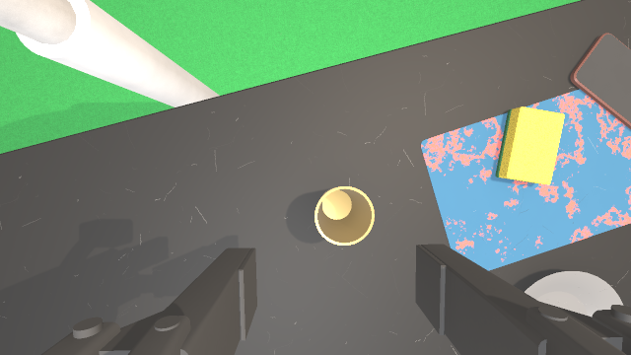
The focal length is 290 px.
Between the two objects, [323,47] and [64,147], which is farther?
[323,47]

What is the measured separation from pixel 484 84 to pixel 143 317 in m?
0.555

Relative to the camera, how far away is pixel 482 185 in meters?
0.400

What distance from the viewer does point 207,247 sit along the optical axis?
1.286ft

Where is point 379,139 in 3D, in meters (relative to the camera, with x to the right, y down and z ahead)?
(0.085, -0.051, 0.391)

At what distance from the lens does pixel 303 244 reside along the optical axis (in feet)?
1.302

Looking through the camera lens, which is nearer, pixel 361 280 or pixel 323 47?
pixel 361 280

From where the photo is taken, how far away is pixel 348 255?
40.0 centimetres

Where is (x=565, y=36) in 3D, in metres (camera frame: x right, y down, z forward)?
(0.334, -0.188, 0.391)

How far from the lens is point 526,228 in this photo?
407 millimetres

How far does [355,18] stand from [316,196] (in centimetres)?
94.9

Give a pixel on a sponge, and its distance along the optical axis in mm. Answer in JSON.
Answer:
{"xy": [529, 145], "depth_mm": 373}

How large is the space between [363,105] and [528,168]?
22.6 cm

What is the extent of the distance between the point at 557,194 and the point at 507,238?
0.091m

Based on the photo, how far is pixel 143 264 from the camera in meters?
0.390

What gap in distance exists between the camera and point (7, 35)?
41.39 inches

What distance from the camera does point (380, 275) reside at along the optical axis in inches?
15.91

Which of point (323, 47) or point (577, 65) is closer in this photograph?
point (577, 65)

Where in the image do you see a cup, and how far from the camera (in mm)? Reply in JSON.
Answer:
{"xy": [344, 215], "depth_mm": 392}
